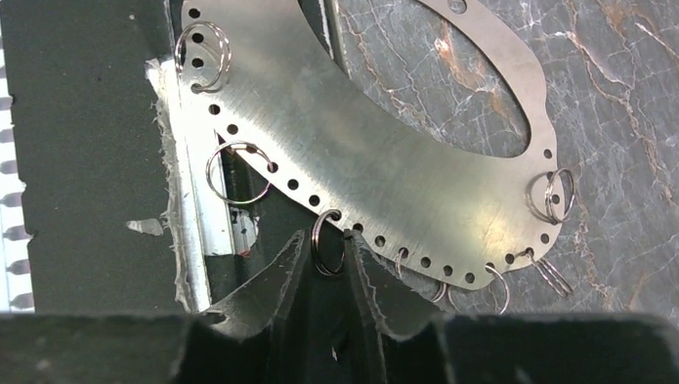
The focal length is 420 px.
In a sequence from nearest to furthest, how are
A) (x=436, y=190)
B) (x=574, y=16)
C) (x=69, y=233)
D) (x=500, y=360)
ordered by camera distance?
(x=500, y=360) < (x=69, y=233) < (x=436, y=190) < (x=574, y=16)

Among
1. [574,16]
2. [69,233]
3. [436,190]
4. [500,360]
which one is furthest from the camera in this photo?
[574,16]

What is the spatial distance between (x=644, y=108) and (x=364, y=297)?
187mm

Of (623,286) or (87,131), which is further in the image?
(623,286)

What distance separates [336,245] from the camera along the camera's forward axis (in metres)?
0.16

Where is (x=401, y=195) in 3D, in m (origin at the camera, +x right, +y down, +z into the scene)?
(0.023, 0.001, 0.162)

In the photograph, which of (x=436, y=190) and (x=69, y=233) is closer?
(x=69, y=233)

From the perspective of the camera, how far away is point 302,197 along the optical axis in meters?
0.15

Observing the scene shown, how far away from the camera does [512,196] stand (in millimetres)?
173

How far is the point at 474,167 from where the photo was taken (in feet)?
0.56

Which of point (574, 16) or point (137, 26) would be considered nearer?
point (137, 26)

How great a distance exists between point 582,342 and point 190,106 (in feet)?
0.47

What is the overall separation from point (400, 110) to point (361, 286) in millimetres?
96

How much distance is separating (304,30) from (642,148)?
0.533ft

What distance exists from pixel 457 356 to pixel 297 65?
144 millimetres

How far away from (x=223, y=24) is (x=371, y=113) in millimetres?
64

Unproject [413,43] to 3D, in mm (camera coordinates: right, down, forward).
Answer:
(31, -62, 176)

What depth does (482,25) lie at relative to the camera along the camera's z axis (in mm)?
184

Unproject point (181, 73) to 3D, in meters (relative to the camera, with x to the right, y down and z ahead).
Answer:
(-0.057, -0.042, 0.150)

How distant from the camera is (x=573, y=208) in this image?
0.603 feet

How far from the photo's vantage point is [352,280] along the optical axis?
9.8 centimetres

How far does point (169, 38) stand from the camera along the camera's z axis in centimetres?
15.1

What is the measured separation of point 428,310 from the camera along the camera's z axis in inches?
3.21
